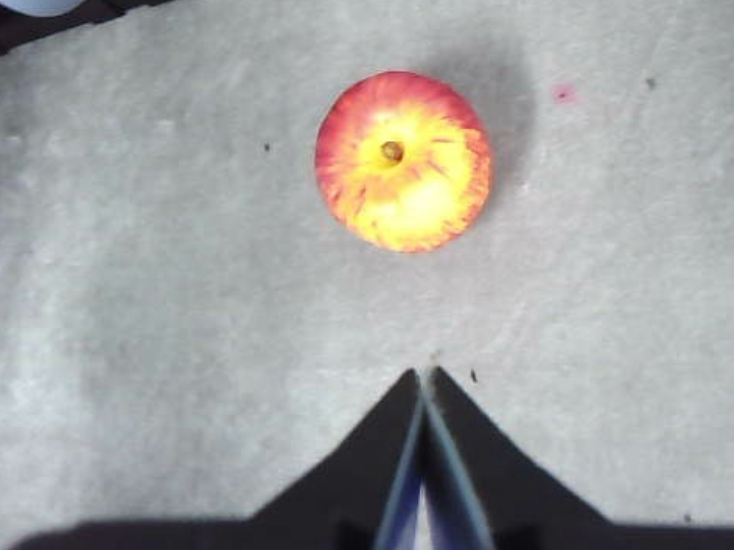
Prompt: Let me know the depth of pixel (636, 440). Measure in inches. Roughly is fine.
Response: 11 in

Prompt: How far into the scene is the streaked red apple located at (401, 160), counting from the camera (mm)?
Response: 275 mm

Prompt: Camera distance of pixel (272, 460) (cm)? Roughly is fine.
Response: 37 cm

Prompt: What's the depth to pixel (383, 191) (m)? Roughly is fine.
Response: 0.27 m

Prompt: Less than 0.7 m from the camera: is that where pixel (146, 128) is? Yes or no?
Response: yes

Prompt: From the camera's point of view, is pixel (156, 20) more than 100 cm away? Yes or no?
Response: no

